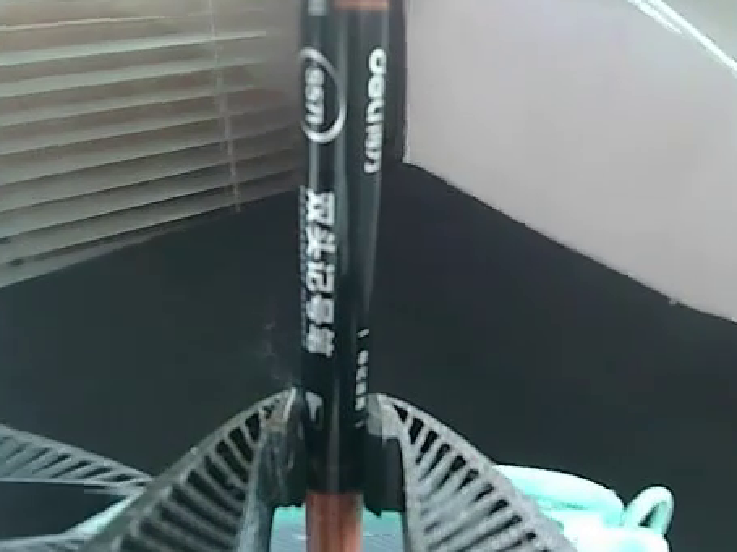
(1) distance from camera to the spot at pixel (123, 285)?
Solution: Somewhere near 60.7 centimetres.
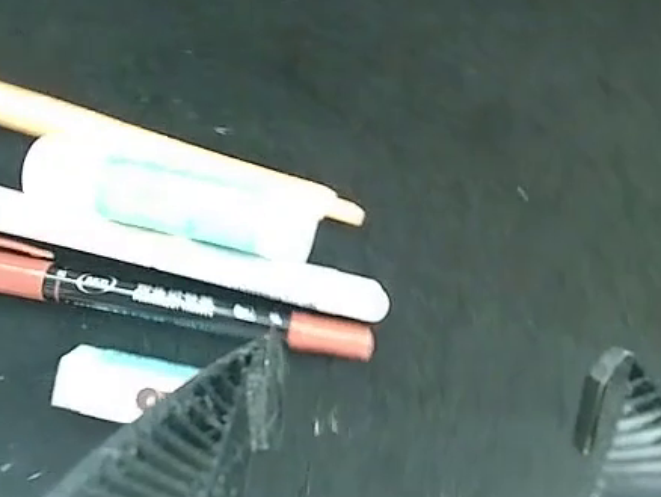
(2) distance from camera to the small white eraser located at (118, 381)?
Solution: Somewhere near 20.7 centimetres.
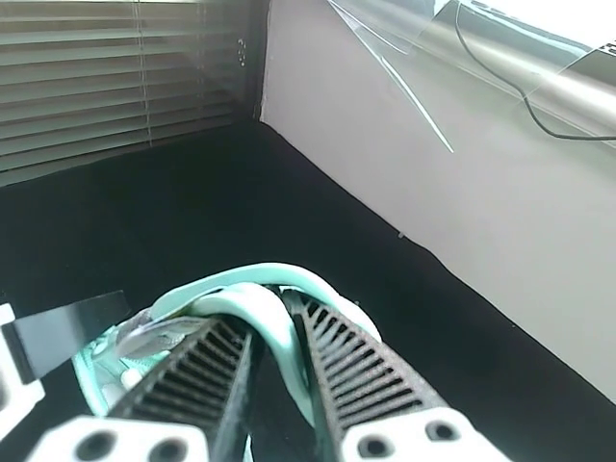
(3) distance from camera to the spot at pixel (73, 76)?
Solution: Somewhere near 56.4 centimetres.
